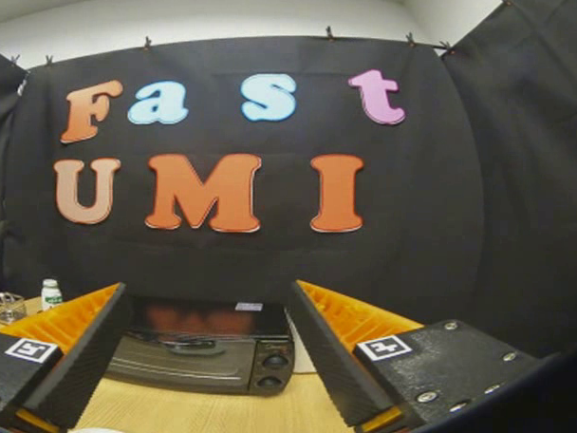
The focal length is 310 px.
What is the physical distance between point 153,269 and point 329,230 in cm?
58.4

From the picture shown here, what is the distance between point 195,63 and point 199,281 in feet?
2.985

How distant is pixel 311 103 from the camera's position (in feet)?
3.340

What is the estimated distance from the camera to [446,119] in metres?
1.063

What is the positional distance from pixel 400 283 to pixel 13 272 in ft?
4.751

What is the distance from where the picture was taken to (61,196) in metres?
0.913

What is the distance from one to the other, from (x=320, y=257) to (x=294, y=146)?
0.416 meters

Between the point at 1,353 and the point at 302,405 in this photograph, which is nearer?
the point at 1,353

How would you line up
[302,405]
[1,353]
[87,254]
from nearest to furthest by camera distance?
[1,353] < [302,405] < [87,254]

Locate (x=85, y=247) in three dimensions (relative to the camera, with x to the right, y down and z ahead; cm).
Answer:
(-69.3, 14.6, 91.4)

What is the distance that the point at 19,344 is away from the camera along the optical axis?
62 mm

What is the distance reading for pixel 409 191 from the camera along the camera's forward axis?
3.343 feet

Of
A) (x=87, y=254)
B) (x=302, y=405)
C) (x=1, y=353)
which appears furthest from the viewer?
(x=87, y=254)

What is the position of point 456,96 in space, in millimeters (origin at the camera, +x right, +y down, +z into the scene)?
(745, -527, 1081)

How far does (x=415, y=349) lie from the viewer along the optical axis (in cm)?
8.7

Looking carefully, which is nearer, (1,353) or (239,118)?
(1,353)

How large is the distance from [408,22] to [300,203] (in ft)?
7.758

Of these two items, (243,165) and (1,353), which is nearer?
(1,353)

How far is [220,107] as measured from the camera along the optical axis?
3.237 ft

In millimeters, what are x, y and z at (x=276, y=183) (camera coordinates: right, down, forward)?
(-36, -118, 980)

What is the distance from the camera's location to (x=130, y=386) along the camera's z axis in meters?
0.397

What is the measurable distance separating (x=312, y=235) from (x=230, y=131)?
0.473 metres

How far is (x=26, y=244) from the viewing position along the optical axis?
879 mm
